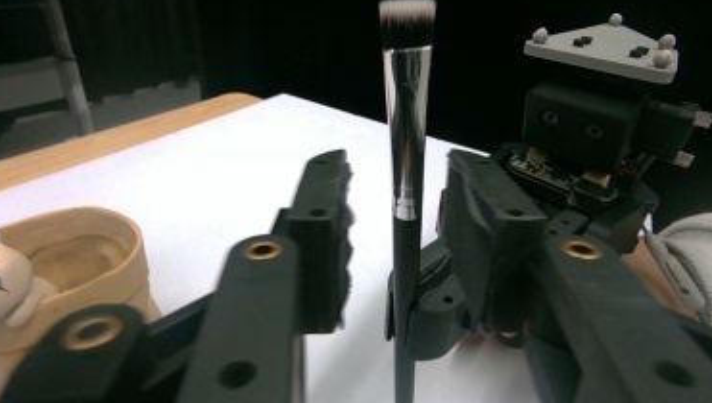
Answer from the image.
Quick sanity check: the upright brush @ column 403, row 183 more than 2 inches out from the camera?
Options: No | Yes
Yes

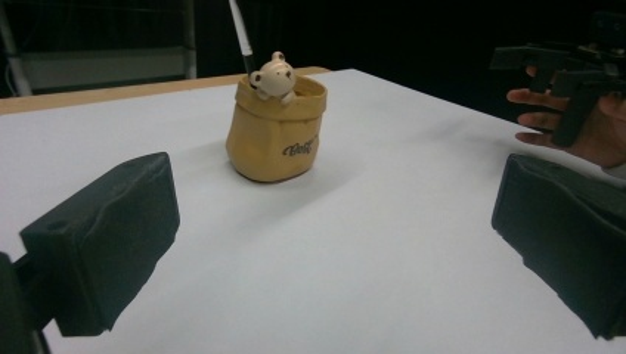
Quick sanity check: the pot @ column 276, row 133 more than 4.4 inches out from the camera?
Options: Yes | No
Yes

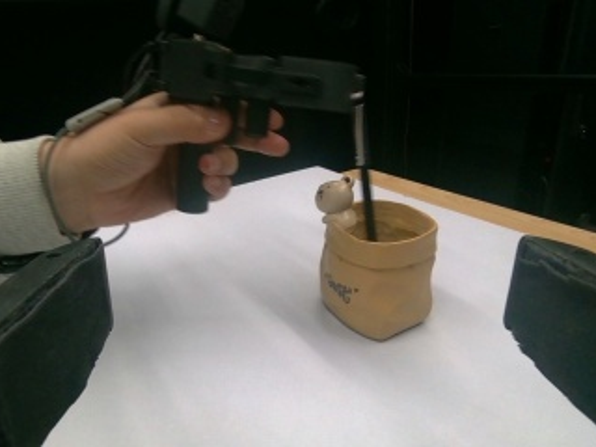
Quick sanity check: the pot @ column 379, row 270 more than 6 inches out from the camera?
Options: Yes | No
Yes

